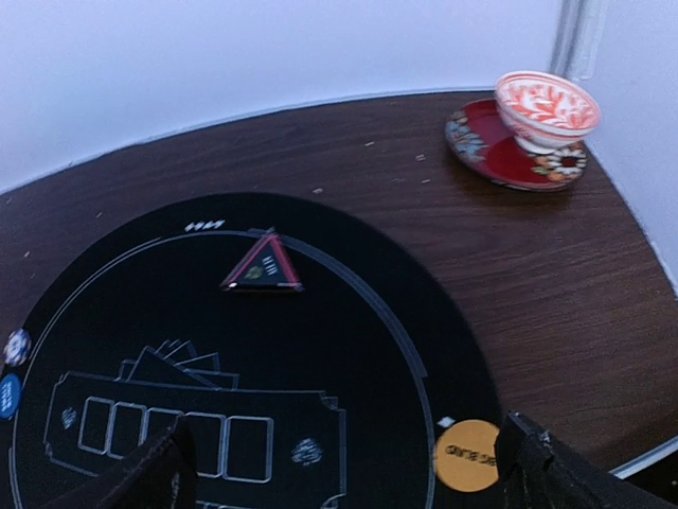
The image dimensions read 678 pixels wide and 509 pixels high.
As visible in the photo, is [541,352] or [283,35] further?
[283,35]

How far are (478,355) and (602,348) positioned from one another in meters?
0.107

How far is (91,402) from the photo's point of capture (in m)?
0.238

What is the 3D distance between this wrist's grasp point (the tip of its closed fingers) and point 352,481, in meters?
0.140

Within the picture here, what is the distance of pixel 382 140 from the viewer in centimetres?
38.6

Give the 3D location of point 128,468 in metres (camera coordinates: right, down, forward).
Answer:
(-0.049, 0.050, 0.062)

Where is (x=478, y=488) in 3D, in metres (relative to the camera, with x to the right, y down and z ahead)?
(0.084, 0.149, 0.182)

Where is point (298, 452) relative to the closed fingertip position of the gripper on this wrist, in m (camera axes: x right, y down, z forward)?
(-0.032, 0.078, 0.120)

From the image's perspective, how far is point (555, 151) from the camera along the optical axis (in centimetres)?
33.9

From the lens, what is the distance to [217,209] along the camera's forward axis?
348 mm

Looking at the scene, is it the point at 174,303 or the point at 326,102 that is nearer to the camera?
the point at 174,303

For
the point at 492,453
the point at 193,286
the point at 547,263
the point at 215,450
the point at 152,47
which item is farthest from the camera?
the point at 152,47

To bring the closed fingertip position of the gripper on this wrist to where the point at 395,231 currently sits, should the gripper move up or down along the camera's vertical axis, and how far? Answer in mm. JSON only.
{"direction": "up", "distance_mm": 72}

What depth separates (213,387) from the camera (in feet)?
0.798

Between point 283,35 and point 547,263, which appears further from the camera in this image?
point 283,35

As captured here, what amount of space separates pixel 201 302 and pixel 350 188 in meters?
0.175

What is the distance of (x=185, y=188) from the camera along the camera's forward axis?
1.238 ft

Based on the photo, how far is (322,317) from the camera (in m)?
0.269

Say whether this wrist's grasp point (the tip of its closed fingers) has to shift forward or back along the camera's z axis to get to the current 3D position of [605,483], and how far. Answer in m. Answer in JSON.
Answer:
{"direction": "back", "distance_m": 0.043}

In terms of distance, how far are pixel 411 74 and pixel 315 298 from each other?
338mm

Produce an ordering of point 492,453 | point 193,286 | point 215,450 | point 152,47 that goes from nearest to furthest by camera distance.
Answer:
point 492,453 < point 215,450 < point 193,286 < point 152,47

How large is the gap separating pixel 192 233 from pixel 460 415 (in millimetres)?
286

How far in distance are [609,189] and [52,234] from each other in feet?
2.241

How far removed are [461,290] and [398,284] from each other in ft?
0.164

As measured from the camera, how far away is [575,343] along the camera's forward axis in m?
0.232

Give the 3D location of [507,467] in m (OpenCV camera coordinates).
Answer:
(0.049, 0.064, 0.086)

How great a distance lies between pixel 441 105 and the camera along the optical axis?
418mm
